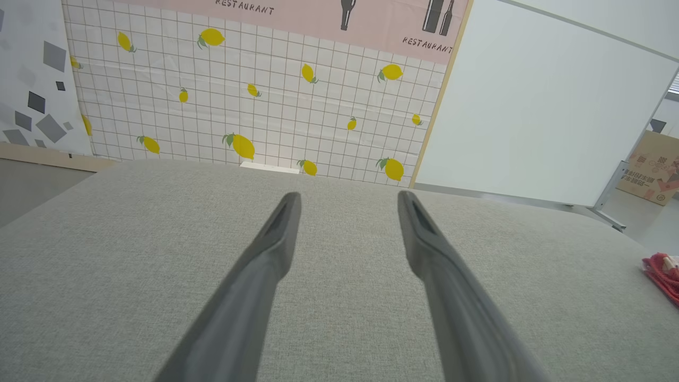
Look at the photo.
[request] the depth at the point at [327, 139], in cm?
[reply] 97.7 cm
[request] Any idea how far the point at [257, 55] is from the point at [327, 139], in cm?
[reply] 36.0 cm
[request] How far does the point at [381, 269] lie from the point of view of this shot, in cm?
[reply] 29.9 cm
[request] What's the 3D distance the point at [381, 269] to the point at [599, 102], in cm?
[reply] 148.3 cm
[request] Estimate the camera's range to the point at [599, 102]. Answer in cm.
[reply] 112.4 cm
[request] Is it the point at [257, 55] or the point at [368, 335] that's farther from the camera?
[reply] The point at [257, 55]
